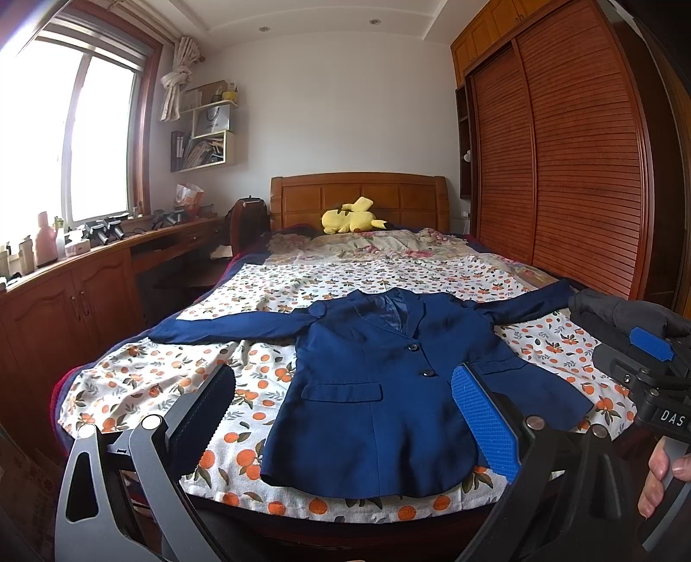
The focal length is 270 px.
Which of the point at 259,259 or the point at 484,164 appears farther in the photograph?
the point at 484,164

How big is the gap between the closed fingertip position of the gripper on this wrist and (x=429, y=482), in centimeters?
23.2

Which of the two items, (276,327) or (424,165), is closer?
(276,327)

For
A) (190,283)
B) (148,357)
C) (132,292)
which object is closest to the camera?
(148,357)

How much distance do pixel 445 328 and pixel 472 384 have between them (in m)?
0.569

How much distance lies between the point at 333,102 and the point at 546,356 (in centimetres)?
234.6

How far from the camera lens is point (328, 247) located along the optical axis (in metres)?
1.731

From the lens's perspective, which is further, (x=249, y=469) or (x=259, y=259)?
(x=259, y=259)

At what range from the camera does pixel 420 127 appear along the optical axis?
196.2cm

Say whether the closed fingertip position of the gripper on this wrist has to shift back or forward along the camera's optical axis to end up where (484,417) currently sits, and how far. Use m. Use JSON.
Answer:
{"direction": "back", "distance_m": 0.050}

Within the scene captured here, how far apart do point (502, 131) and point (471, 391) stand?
181.7cm

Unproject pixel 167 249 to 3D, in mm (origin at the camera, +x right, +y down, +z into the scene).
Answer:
(-1076, -253, 1351)

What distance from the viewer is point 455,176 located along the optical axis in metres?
2.099

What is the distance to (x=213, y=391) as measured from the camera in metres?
0.088

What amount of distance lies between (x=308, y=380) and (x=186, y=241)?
158.0 centimetres

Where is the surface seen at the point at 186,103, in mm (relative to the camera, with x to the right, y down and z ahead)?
(-1446, -1716, 1653)

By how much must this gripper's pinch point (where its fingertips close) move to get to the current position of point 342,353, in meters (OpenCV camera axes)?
(-0.003, 0.091, 0.396)

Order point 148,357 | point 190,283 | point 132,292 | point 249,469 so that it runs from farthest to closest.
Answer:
point 190,283
point 132,292
point 148,357
point 249,469

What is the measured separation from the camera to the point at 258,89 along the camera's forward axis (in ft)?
5.938

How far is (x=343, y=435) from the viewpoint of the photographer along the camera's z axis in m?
0.326

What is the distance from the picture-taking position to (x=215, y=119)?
1.716 metres

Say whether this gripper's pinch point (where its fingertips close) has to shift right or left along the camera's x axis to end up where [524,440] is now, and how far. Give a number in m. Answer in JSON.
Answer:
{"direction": "right", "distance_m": 0.056}

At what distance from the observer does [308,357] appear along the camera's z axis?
0.528 meters

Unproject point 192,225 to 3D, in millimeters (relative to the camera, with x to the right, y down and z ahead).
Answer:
(-1073, -462, 1627)

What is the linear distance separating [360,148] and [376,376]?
6.821ft

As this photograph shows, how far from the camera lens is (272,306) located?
791 millimetres

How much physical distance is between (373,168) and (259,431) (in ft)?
7.166
